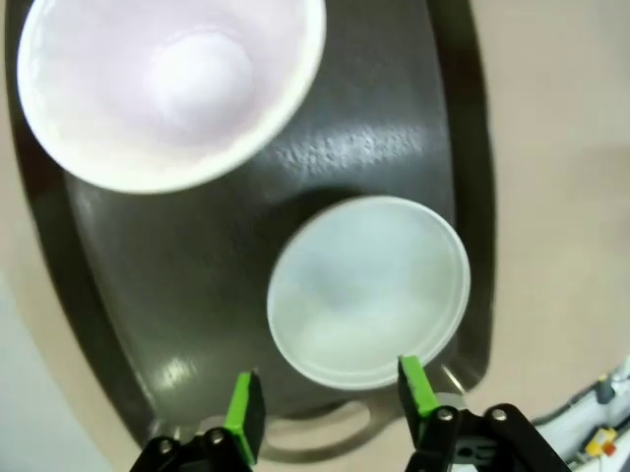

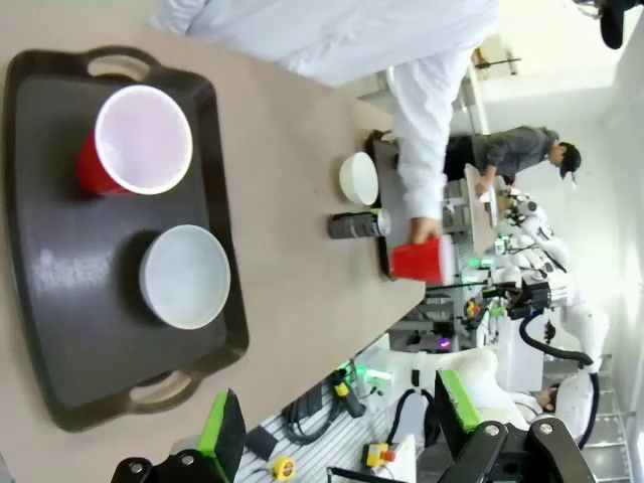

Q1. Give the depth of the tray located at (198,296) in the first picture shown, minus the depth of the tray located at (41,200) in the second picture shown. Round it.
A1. -6 cm

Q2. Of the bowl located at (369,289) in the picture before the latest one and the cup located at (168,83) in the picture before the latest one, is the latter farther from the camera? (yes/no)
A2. no

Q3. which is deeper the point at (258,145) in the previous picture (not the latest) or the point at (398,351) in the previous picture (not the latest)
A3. the point at (398,351) in the previous picture (not the latest)

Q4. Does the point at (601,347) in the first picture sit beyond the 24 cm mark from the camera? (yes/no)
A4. yes

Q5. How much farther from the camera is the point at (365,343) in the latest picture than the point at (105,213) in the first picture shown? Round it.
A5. 63 cm

